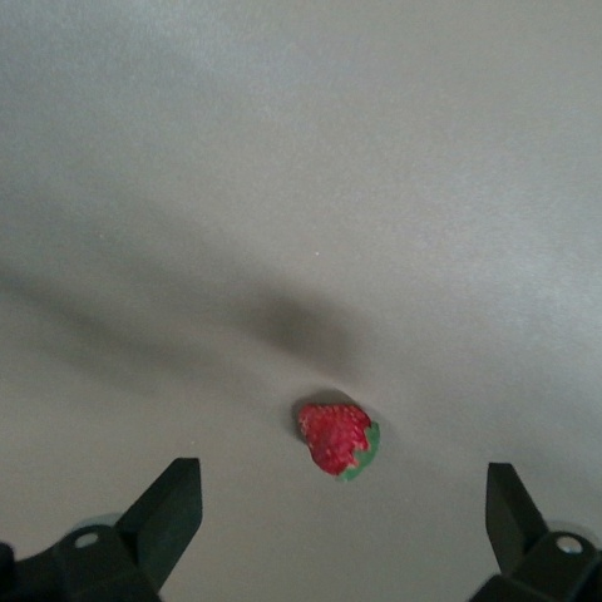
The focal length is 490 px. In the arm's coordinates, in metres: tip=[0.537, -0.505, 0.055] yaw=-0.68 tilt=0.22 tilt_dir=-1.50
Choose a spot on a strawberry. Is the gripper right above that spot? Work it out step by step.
Strawberry: at (341, 435)
Spot straight below the gripper: (335, 428)
Error right in the picture ~ 0.003 m
Error up in the picture ~ -0.003 m
Picture right, in the arm's axes = (cos(yaw), sin(yaw)) = (cos(-0.68), sin(-0.68)) = (0.778, -0.629)
Picture up, in the arm's axes = (-sin(yaw), cos(yaw)) = (0.629, 0.778)
Move = error right * picture right + error up * picture up = 0.003 * (0.778, -0.629) + (-0.003) * (0.629, 0.778) = (0.000, -0.004) m
Goal = tip + move = (0.537, -0.505) + (0.000, -0.004) = (0.537, -0.509) m
Distance to move = sqrt(0.000**2 + (-0.004)**2) = 0.004 m
Lined up (within 0.02 m)? 0.004 < 0.02, so yes
